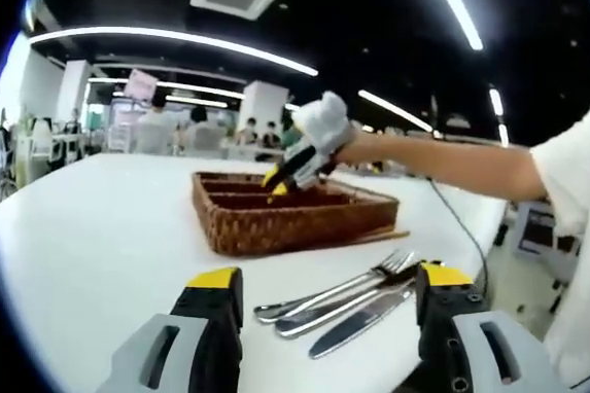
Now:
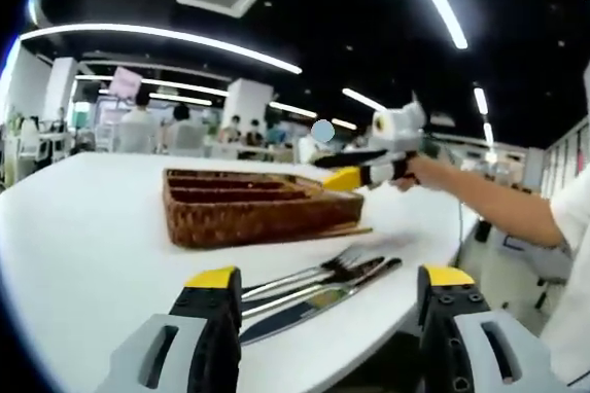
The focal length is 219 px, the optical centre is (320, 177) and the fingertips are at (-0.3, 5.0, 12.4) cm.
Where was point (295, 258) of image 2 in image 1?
[345, 263]
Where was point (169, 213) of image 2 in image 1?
[210, 220]
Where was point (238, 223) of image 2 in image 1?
[286, 230]
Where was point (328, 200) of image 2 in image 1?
[370, 204]
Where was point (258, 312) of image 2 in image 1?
[325, 322]
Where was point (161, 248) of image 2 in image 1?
[195, 255]
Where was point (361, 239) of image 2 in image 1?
[402, 242]
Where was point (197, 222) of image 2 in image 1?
[243, 230]
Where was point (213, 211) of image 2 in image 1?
[261, 218]
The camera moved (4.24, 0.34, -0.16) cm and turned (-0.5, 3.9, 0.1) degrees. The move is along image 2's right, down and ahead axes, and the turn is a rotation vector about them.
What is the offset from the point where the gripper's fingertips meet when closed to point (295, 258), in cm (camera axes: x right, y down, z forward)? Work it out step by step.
Match in image 1: (345, 263)
Lens distortion: too large to triangulate
Depth ≈ 24.5 cm
Right of the camera ≈ -3.0 cm
Down from the camera ≈ 9.5 cm
Offset = (right, down, depth) - fingertips = (-3.0, 9.5, 24.5) - (-0.3, 5.0, 12.4) = (-2.7, 4.5, 12.1) cm
Would the fingertips close on that exact spot? no
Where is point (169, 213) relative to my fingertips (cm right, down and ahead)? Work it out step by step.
Match in image 1: (210, 220)
Lens distortion: too large to triangulate
Depth ≈ 20.4 cm
Right of the camera ≈ -17.3 cm
Down from the camera ≈ 4.1 cm
Offset = (right, down, depth) - fingertips = (-17.3, 4.1, 20.4) - (-0.3, 5.0, 12.4) = (-17.0, -0.9, 8.0) cm
Would the fingertips close on that exact spot? no
